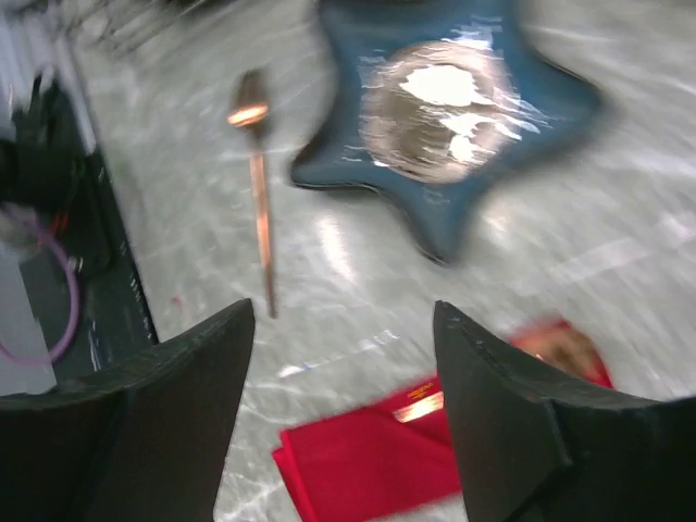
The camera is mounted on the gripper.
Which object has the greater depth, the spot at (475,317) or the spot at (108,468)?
The spot at (475,317).
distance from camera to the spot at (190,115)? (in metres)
0.391 m.
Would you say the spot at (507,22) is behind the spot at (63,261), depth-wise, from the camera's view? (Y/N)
N.
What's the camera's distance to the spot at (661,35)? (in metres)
0.289 m.
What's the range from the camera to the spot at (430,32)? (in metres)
0.316 m.
